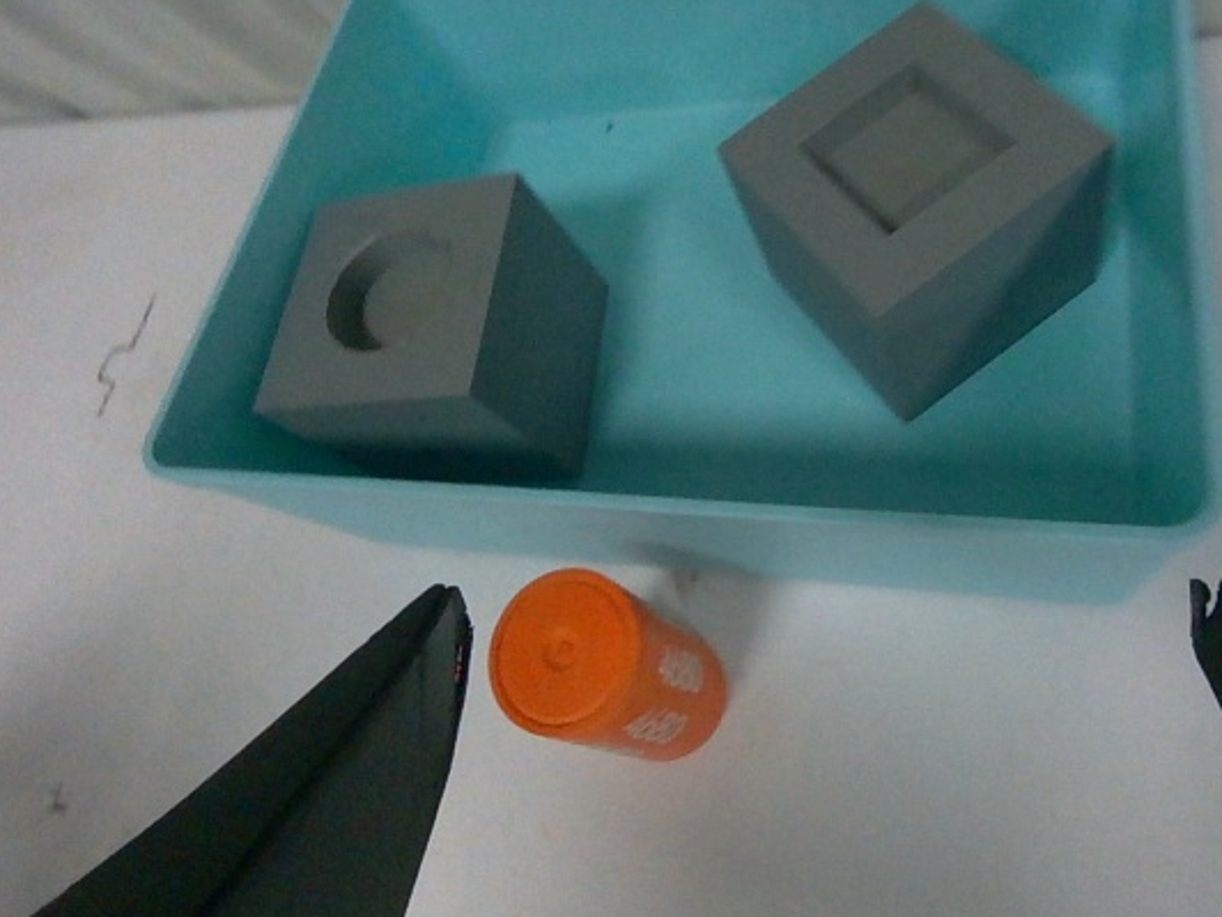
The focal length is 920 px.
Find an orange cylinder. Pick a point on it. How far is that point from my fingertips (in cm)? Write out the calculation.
Where the fingertips would meet: at (795, 593), depth ≈ 10.0 cm
Orange cylinder: at (586, 665), depth ≈ 24.7 cm
Ahead = object depth - fingertip depth = 24.7 - 10.0 = 14.7 cm
Right of the fingertips ≈ -4.5 cm
Down from the fingertips ≈ 5.3 cm
Distance = sqrt(ahead^2 + right^2 + down^2) = sqrt(14.7^2 + (-4.5)^2 + 5.3^2) = 16.3 cm
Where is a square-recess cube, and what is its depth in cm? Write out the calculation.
Position in the image: (922, 187)
Edge pixels: (833, 64), (1033, 325)
Size in pixels = sqrt((1033 - 833)^2 + (325 - 64)^2) = 329 px
Actual size ≈ 11.4 cm
Distance = focal length * actual size / size in pixels = 920 * 11.4 / 329 = 31.9 cm
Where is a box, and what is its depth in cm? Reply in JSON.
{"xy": [586, 56], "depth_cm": 42.0}
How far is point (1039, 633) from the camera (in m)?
0.295
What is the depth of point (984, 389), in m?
0.331
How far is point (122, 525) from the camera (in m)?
0.432
